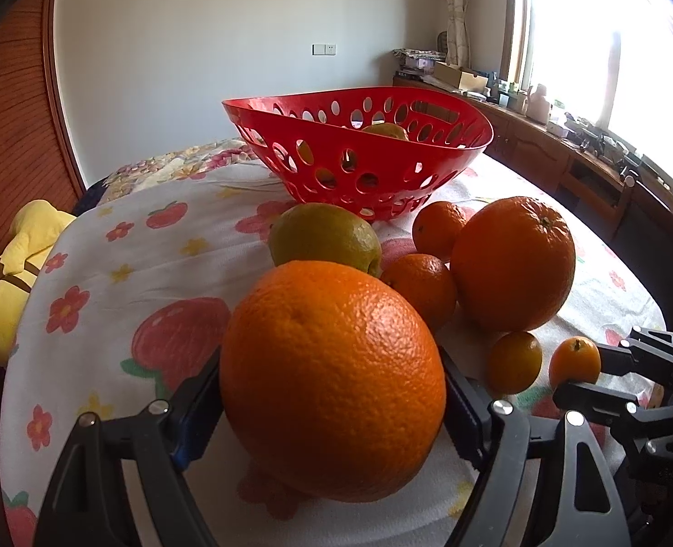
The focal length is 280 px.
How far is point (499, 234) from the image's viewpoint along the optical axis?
0.395 ft

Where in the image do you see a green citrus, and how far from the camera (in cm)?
(325, 239), 14.2 cm

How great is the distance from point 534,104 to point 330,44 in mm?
1424

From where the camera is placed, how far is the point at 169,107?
1.422 metres

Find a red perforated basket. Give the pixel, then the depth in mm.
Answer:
[356, 154], 150 mm

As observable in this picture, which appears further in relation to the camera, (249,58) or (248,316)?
(249,58)

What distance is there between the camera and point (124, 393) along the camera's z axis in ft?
0.385

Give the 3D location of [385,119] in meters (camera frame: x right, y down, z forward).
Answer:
(0.063, -0.194, 0.313)

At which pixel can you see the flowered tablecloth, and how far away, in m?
[120, 264], 0.196 m

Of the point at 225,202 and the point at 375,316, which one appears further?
the point at 225,202

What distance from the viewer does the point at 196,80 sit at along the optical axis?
1.381m

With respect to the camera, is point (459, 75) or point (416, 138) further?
point (459, 75)

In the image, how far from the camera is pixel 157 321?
0.517ft

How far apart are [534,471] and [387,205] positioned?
20.9cm

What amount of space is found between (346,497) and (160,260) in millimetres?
218

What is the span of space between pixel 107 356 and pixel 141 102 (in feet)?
6.757

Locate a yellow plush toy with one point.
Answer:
[10, 273]

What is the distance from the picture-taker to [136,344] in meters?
0.143

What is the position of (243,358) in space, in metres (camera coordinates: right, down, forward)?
(-0.026, 0.023, 0.072)

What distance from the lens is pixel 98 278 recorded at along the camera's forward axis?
18.1 cm

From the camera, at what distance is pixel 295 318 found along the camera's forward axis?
2.83 inches
